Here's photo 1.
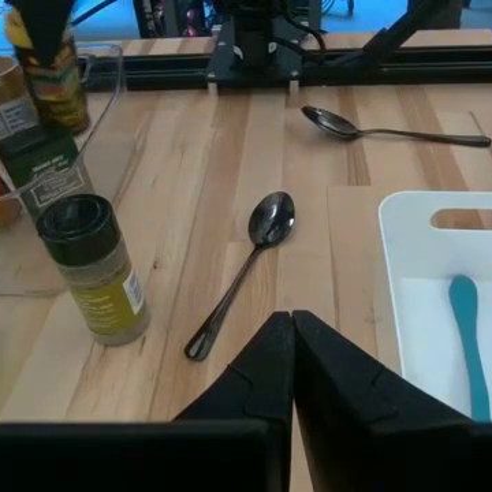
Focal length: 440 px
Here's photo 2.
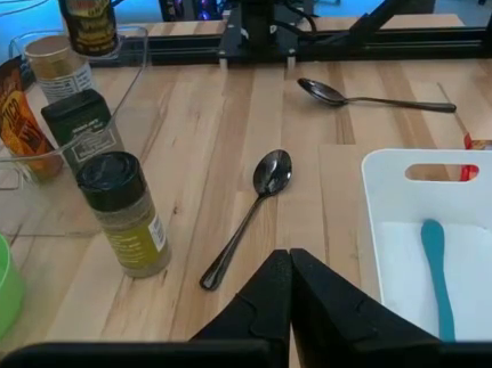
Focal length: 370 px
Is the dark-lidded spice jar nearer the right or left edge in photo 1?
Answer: left
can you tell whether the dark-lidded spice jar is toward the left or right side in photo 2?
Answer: left
